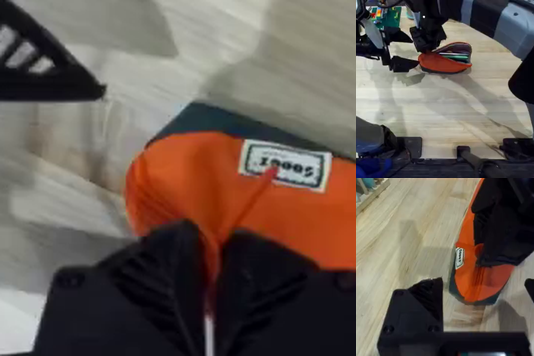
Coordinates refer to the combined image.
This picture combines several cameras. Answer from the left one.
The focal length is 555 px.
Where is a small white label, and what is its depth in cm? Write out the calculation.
Location: (285, 169)
Endpoints: (239, 157), (327, 173)
Size in pixels = √((327 - 239)² + (173 - 157)²) = 89 px
Actual size ≈ 3.5 cm
Distance = focal length × actual size / size in pixels = 555 × 3.5 / 89 = 21.8 cm
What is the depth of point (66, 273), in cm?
16.3
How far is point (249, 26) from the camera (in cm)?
25.5
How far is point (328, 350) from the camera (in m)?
0.137
